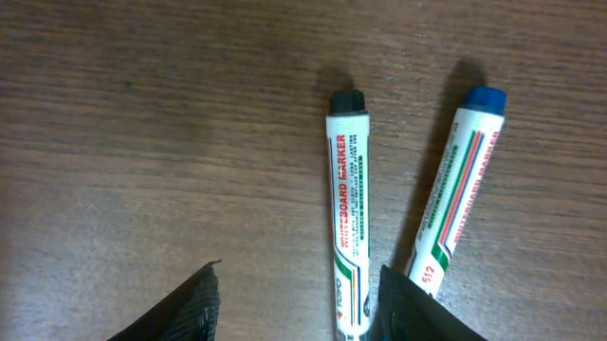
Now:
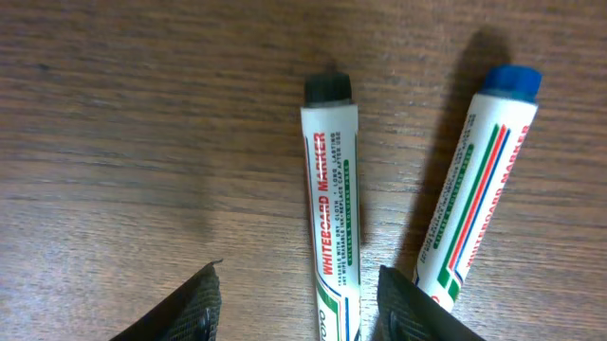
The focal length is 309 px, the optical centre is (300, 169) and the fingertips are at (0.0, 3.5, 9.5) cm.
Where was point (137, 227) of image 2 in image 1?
[189, 211]
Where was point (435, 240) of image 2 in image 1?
[429, 221]
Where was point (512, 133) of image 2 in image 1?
[485, 137]
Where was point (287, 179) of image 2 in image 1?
[312, 172]
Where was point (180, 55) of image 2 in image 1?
[233, 75]
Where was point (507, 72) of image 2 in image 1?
[482, 91]
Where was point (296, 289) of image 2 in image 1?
[316, 265]
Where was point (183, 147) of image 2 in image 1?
[230, 146]
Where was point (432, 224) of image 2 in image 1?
[427, 209]
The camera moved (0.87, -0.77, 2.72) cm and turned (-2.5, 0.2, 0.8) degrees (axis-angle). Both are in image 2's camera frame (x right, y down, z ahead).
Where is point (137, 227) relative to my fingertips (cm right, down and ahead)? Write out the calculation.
Match in image 1: (189, 211)
Lens distortion: small
With the camera's turn undone = (189, 211) rotated by (2.5, -0.2, -0.8) degrees = (189, 199)
Shift in x = 189 - 137 = 52 px
Pixels from centre = 189 - 300 = -111 px
Depth = (focal length × move right - pixels from centre × move ahead) / shift = (309 × 0.87 - (-111) × 2.72) / 52 = (268.83 - (-301.92)) / 52 = 570.75 / 52 = 11.0 cm
Right of the camera = (x - centre x) × depth / focal length = (137 - 300) × 11.0 / 309 = -5.8 cm
Down from the camera = (y - centre y) × depth / focal length = (227 - 169) × 11.0 / 309 = 2.1 cm
Offset = (right, down, depth) - fingertips = (-5.8, 2.1, 11.0) - (0.0, 3.5, 9.5) = (-5.8, -1.4, 1.5) cm
Is that point where the fingertips would close? no
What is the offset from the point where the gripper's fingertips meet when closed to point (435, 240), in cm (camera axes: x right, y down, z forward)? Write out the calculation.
Match in image 1: (429, 221)
Lens distortion: small
With the camera's turn undone = (429, 221) rotated by (2.5, -0.2, -0.8) degrees = (428, 205)
Shift in y = 205 - 240 = -35 px
Pixels from centre = 205 - 169 = 36 px
Depth = (focal length × move down - pixels from centre × move ahead) / shift = (309 × (-0.77) - 36 × 2.72) / (-35) = (-237.93 - 97.92) / (-35) = -335.85 / (-35) = 9.6 cm
Right of the camera = (x - centre x) × depth / focal length = (435 - 300) × 9.6 / 309 = 4.2 cm
Down from the camera = (y - centre y) × depth / focal length = (240 - 169) × 9.6 / 309 = 2.2 cm
Offset = (right, down, depth) - fingertips = (4.2, 2.2, 9.6) - (0.0, 3.5, 9.5) = (4.2, -1.3, 0.1) cm
Is that point where the fingertips would close? maybe
